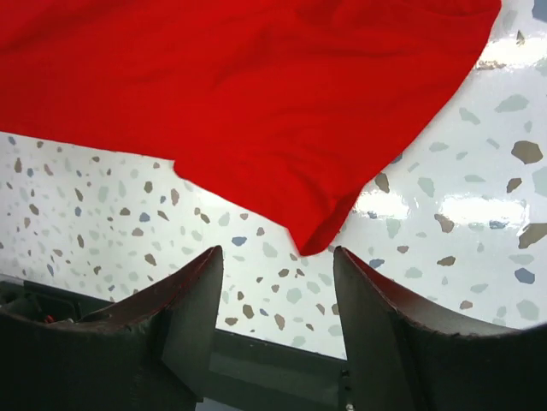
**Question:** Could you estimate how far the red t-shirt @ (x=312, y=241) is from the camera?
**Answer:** 335mm

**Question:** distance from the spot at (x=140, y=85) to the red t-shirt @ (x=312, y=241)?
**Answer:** 248mm

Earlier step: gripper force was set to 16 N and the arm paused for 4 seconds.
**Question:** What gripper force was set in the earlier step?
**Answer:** 16 N

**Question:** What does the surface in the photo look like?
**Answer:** White with a speckled, terrazzo-like pattern

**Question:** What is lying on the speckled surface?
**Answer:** A piece of red fabric

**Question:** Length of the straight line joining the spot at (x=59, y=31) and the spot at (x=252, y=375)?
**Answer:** 459mm

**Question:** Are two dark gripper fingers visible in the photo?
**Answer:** Yes, two are visible

